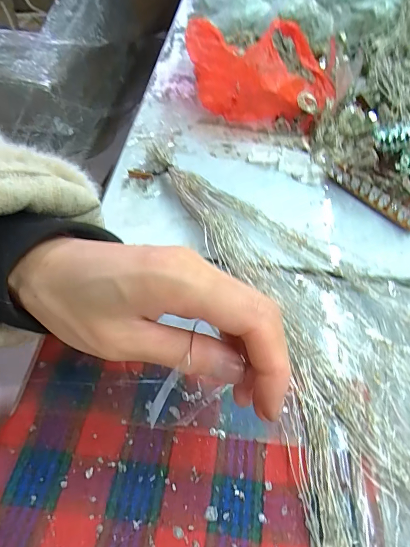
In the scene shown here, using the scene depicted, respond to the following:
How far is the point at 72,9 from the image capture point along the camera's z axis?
4.953 ft

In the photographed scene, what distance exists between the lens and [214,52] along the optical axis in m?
0.324

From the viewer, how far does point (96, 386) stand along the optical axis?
8.13 inches

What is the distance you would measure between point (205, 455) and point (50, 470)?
0.078 metres

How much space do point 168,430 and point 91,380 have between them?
5.4 centimetres

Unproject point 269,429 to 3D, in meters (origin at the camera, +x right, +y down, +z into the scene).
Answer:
(0.036, 0.087, 0.195)

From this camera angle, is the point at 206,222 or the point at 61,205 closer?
the point at 61,205

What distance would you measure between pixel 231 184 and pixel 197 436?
214 millimetres

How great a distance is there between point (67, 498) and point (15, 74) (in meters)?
1.594

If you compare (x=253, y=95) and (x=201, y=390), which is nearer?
(x=201, y=390)

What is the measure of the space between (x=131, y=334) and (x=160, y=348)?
0.044ft

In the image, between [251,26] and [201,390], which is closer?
[201,390]

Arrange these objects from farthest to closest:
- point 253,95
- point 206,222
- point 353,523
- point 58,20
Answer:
point 58,20
point 253,95
point 206,222
point 353,523

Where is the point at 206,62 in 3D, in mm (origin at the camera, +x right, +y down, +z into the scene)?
(2, -203, 337)

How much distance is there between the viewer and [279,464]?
18.6 cm

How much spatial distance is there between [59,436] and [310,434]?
135 millimetres

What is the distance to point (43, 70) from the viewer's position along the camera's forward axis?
4.456 feet

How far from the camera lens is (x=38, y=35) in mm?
1332

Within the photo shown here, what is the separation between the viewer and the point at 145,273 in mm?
132

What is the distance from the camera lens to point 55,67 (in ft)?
4.534

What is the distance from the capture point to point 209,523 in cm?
17.1

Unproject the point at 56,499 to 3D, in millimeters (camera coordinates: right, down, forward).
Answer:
(-73, 110, 174)

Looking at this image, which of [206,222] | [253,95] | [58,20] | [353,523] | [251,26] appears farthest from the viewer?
[58,20]
